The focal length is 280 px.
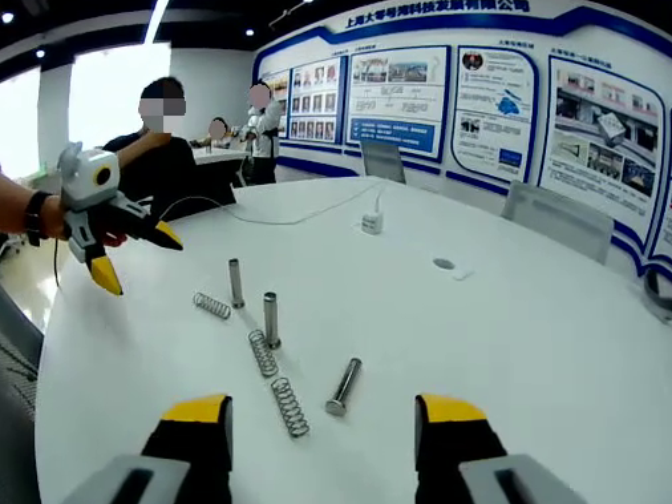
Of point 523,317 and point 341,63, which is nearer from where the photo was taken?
point 523,317

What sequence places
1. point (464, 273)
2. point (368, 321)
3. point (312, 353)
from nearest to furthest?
point (312, 353), point (368, 321), point (464, 273)

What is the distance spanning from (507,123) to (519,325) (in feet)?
6.414

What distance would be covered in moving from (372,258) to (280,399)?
0.971 feet

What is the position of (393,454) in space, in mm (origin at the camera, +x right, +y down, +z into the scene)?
(43, 144, 160)

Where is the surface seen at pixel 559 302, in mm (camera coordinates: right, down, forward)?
(393, 81, 368)

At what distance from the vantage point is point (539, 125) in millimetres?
1425

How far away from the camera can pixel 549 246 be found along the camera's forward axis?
0.657 m

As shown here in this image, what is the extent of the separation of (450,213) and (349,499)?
0.803 m

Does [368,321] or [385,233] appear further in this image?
[385,233]

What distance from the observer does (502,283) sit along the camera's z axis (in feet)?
1.362

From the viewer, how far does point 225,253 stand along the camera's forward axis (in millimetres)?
429

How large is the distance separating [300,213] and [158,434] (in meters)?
0.605

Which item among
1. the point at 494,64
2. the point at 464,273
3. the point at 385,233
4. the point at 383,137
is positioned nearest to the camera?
the point at 464,273

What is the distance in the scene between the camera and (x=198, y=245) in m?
0.452

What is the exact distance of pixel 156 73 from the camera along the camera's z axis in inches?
116.37

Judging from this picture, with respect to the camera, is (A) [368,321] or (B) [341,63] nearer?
(A) [368,321]

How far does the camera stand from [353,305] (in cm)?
33.2

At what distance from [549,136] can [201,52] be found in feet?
15.675

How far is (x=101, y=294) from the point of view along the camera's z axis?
0.932ft

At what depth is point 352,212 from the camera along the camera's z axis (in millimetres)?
691

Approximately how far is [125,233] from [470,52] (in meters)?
2.450

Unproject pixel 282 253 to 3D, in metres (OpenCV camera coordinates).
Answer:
(-0.087, 0.002, 0.447)
